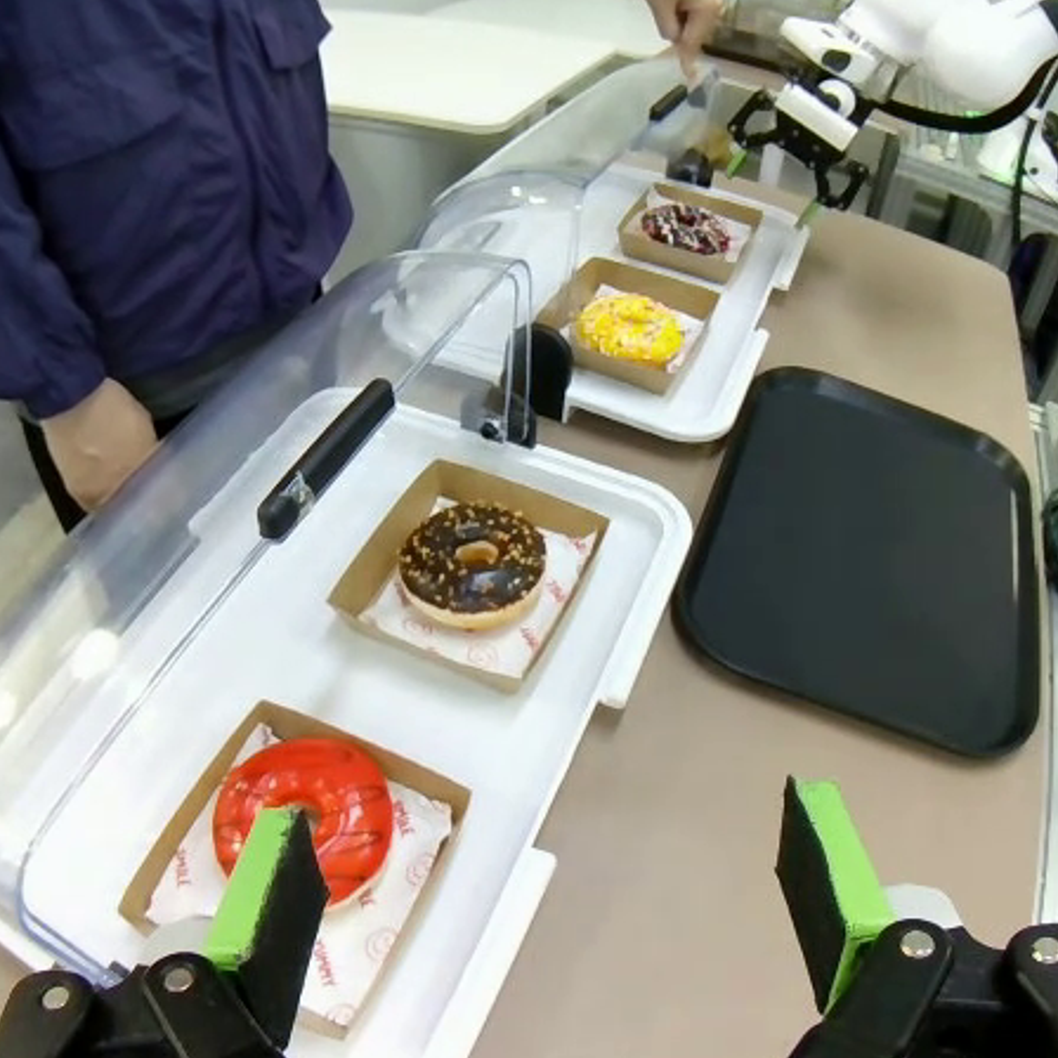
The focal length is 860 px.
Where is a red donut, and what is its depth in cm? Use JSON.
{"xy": [329, 780], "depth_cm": 41.4}
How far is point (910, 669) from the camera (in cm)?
52.5
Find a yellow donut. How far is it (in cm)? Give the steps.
Location: (624, 327)
Opposite edges: (580, 317), (684, 338)
Span in pixels = sqrt((684 - 580)^2 + (338 - 317)^2) = 106 px
Actual span ≈ 9.0 cm
Distance from the camera = focal length * actual span / span in pixels = 860 * 9.0 / 106 = 73.0 cm
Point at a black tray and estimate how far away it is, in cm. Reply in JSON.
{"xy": [860, 575], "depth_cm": 57.9}
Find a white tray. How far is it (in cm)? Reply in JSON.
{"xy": [272, 641], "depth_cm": 51.4}
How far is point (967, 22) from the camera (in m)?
0.557
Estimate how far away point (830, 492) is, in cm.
63.3
